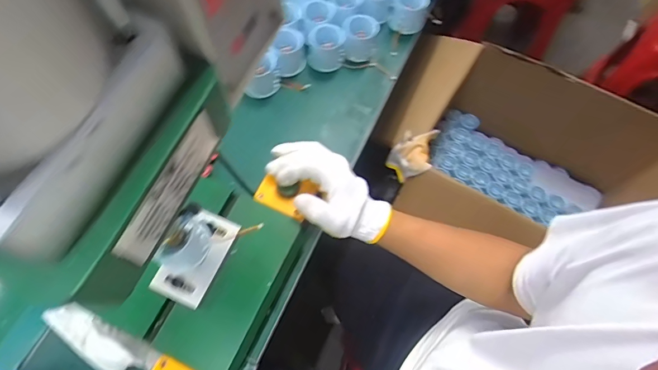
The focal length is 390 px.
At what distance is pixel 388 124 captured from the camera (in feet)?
5.344

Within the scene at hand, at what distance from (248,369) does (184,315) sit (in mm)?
101

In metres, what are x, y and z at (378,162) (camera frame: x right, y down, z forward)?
(0.169, -0.075, 1.318)

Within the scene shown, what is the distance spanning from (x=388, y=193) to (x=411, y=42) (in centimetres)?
72.9

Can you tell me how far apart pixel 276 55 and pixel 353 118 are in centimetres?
15.5

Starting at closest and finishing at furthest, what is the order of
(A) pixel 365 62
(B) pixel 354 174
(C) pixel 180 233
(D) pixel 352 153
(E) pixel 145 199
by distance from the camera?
(E) pixel 145 199 → (C) pixel 180 233 → (B) pixel 354 174 → (D) pixel 352 153 → (A) pixel 365 62

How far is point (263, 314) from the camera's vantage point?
1.583ft

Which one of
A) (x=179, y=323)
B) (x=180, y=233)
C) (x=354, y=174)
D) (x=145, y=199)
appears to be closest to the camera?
(x=145, y=199)

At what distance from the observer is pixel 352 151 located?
1.938ft

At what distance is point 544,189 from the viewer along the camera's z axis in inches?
48.81

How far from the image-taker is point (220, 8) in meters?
0.200

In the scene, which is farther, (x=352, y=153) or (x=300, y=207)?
(x=352, y=153)

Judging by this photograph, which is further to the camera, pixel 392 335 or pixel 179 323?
pixel 392 335

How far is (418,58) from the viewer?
1.254 m

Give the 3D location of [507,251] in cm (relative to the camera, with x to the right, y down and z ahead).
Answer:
(23.9, 8.9, 51.6)

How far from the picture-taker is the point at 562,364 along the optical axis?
0.944 ft

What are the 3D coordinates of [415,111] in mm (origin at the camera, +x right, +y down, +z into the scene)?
(349, -295, 1548)

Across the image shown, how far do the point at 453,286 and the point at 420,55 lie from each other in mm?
901

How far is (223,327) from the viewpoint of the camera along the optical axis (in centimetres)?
45.3

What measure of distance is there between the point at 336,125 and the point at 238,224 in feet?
0.753

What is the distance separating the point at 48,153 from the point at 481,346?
46.7cm

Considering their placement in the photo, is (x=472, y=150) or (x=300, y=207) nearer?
(x=300, y=207)

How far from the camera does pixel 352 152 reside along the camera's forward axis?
59.2 cm
